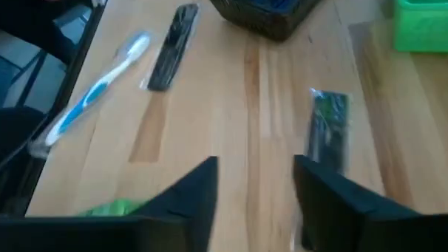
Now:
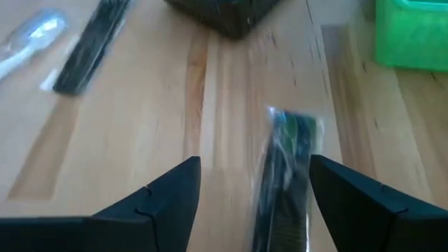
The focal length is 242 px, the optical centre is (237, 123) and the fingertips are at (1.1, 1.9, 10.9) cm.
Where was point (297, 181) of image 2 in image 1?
[336, 140]
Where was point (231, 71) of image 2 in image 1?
[278, 65]
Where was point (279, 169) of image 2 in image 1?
[321, 131]
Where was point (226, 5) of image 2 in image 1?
[276, 16]
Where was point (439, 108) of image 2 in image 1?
out of view
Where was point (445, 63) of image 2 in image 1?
out of view
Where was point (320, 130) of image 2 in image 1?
[351, 103]
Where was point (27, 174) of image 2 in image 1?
[139, 146]
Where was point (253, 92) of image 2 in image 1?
[297, 79]
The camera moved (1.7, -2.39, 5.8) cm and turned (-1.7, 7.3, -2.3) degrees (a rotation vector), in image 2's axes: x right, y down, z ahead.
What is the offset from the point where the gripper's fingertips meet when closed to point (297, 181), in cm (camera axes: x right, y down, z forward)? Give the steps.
In image 1: (336, 140)
Lens distortion: small
Without the rotation = (336, 140) rotated by (1.7, -7.3, 2.3) degrees = (301, 135)
Parallax in y = 135 - 181 = -46 px
Pixels from centre = 135 - 123 = 12 px
Depth = (focal length × move down - pixels from centre × move ahead) / parallax = (242 × (-2.39) - 12 × 5.8) / (-46) = (-578.38 - 69.6) / (-46) = -647.98 / (-46) = 14.1 cm
Right of the camera = (x - centre x) × depth / focal length = (297 - 237) × 14.1 / 242 = 3.5 cm
Down from the camera = (y - centre y) × depth / focal length = (181 - 123) × 14.1 / 242 = 3.4 cm
Offset = (right, down, depth) - fingertips = (3.5, 3.4, 14.1) - (1.1, 1.9, 10.9) = (2.4, 1.5, 3.2) cm
Would closing now pinch that exact spot? no
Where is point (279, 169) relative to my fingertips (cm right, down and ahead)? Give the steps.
In image 1: (321, 131)
Lens distortion: small
Without the rotation = (321, 131) rotated by (1.7, -7.3, 2.3) degrees = (287, 126)
Parallax in y = 126 - 169 = -43 px
Pixels from centre = 126 - 123 = 3 px
Depth = (focal length × move down - pixels from centre × move ahead) / parallax = (242 × (-2.39) - 3 × 5.8) / (-43) = (-578.38 - 17.4) / (-43) = -595.78 / (-43) = 13.9 cm
Right of the camera = (x - centre x) × depth / focal length = (279 - 237) × 13.9 / 242 = 2.4 cm
Down from the camera = (y - centre y) × depth / focal length = (169 - 123) × 13.9 / 242 = 2.6 cm
Offset = (right, down, depth) - fingertips = (2.4, 2.6, 13.9) - (1.1, 1.9, 10.9) = (1.3, 0.7, 3.0) cm
Would closing now pinch that exact spot? no
